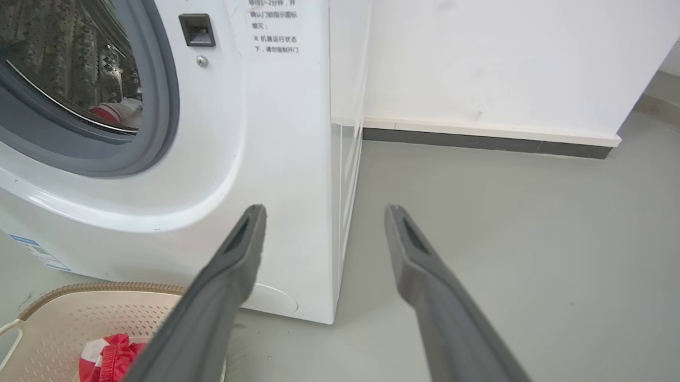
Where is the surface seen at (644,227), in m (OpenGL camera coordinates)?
(0.689, -0.082, -0.691)

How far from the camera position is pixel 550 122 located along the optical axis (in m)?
0.823

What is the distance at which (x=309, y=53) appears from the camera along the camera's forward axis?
0.196m

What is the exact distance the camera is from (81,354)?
1.505 ft

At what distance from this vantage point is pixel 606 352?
19.71 inches

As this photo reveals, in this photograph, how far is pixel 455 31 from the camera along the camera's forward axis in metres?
0.714

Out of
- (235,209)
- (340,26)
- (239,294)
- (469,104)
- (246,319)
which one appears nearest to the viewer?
(239,294)

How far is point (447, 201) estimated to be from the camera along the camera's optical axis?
2.480 ft

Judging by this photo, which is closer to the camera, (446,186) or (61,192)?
(61,192)

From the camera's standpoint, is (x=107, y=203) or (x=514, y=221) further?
(x=514, y=221)

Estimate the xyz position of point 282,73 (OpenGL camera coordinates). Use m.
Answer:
(-0.040, 0.082, -0.207)

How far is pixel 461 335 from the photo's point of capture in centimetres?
6.7

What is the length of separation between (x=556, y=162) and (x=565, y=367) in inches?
22.35

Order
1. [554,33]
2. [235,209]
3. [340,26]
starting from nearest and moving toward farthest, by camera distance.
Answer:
[340,26]
[235,209]
[554,33]

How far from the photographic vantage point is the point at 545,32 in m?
0.688

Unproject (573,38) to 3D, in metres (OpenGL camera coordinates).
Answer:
(0.522, 0.341, -0.688)

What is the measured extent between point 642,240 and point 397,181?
54.5 centimetres

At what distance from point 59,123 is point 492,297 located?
0.765 m

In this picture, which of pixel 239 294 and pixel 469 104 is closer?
pixel 239 294

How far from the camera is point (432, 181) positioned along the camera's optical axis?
2.646 ft

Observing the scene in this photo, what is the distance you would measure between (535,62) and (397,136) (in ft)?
1.232

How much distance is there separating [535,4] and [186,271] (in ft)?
2.842

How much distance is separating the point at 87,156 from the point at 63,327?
30.3 centimetres
